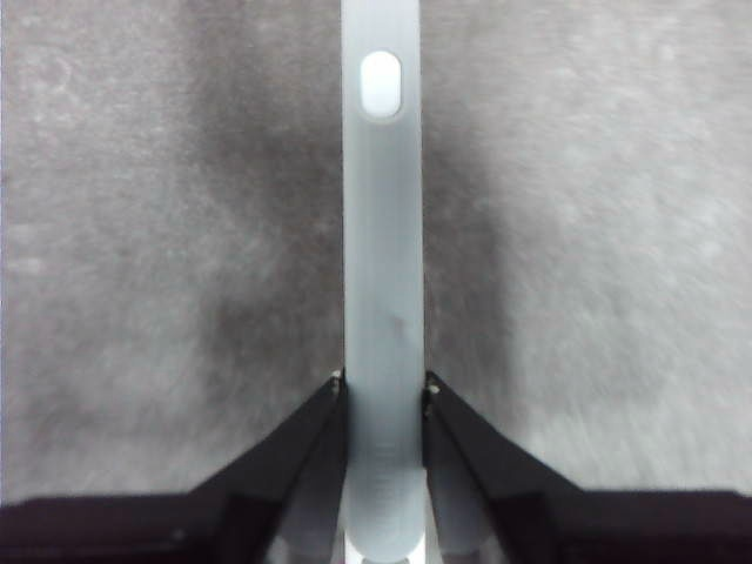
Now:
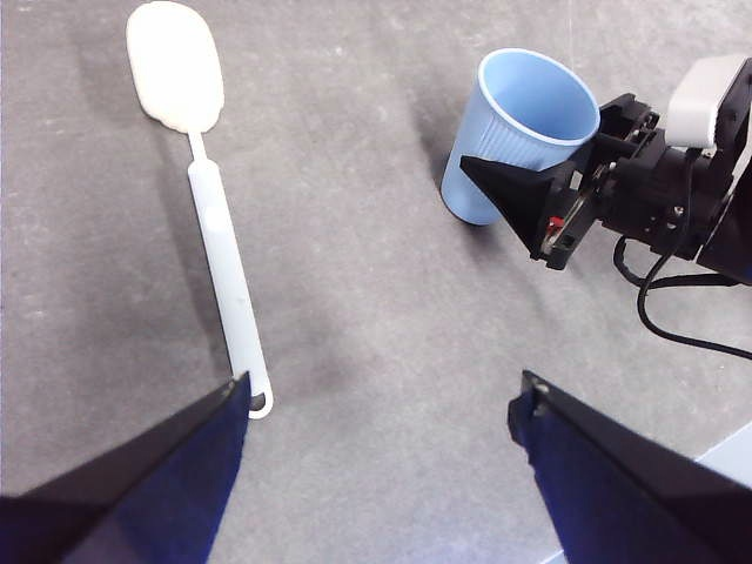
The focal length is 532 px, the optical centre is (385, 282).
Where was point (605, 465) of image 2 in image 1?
on the gripper
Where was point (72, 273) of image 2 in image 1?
[107, 195]
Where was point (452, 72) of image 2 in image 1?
out of view
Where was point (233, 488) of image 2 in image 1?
on the gripper
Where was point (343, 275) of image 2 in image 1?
[613, 281]
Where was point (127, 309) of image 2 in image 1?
[191, 285]
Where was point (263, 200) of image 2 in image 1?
[482, 96]
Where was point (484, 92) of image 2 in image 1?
out of view
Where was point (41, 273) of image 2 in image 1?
[54, 187]
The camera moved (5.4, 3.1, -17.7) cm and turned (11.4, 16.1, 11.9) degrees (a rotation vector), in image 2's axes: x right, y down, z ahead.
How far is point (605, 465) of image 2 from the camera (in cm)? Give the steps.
Same point in image 1: it moves with the camera, so can't triangulate
Depth by eye ≈ 7.8 cm
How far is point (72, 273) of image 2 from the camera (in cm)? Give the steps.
Same point in image 1: (107, 195)
Lens distortion: small
Corrected for the turn = (107, 195) rotated by (-11.4, -16.1, -11.9) degrees = (-125, 384)
Shift in x = -125 − 72 = -197 px
Pixels from centre = -125 − 385 = -510 px
Depth = (focal length × move right − pixels from centre × move ahead) / shift = (532 × 5.4 − (-510) × (-17.7)) / (-197) = (2872.8 − 9027) / (-197) = -6154.2 / (-197) = 31.2 cm
